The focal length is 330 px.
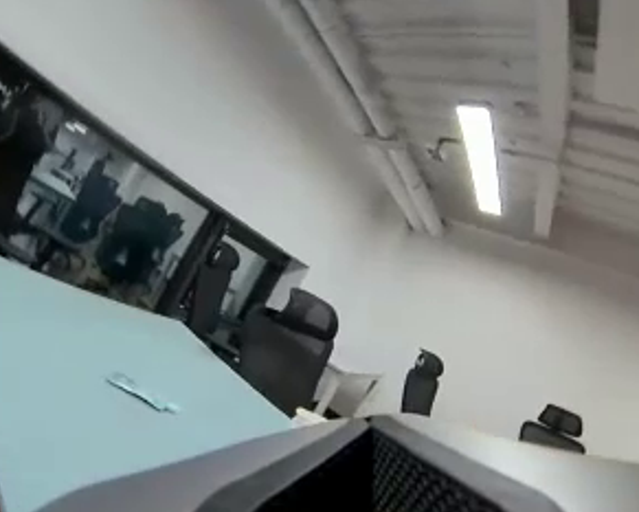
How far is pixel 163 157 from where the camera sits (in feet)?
6.45

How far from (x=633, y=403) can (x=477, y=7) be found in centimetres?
325.7

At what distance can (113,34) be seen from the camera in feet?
4.84

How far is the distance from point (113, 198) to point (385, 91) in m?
2.30

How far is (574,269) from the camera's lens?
2.60m

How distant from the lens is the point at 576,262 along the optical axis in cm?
260.4

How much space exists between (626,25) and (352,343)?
11.013 ft

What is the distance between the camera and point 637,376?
6.522 ft

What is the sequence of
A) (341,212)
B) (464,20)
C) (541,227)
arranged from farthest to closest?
(341,212) > (541,227) > (464,20)

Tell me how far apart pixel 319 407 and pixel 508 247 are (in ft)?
7.80

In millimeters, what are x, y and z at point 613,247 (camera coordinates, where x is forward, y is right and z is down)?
(2422, 2759, -71)

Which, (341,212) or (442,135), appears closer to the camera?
(442,135)

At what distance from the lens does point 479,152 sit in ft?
6.04

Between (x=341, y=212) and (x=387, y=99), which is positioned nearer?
(x=387, y=99)

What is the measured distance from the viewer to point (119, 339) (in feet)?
2.81

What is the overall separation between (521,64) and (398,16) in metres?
0.86

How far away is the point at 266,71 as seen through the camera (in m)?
2.23

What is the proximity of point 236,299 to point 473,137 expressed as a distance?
2.56 meters

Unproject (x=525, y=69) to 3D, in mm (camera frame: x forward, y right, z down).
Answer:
(1668, 1271, -1186)

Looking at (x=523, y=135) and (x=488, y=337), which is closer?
(x=523, y=135)

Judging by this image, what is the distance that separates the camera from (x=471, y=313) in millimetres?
2997

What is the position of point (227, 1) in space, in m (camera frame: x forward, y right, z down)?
(1.814, -0.638, -1.639)

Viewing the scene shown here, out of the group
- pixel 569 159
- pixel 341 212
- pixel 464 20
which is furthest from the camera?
pixel 341 212
